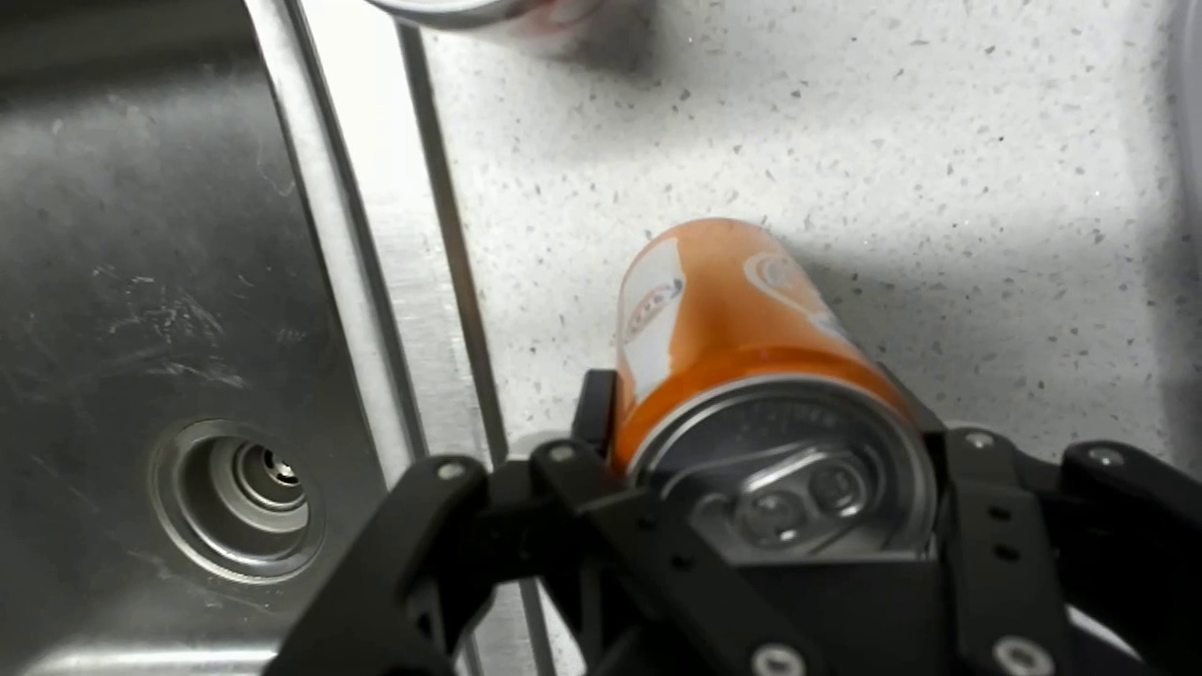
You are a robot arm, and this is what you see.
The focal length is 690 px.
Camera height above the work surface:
0.209 metres
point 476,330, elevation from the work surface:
0.000 metres
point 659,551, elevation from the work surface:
0.134 metres
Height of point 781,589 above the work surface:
0.133 metres
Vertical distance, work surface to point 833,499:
0.094 metres
